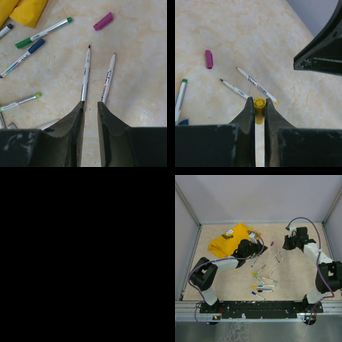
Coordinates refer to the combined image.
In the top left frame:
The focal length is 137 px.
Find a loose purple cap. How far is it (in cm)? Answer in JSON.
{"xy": [103, 21], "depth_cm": 25.3}
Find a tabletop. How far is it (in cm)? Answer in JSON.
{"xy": [150, 69], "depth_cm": 24.4}
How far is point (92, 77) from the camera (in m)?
0.271
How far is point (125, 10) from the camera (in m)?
0.252
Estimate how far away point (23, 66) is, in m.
0.310
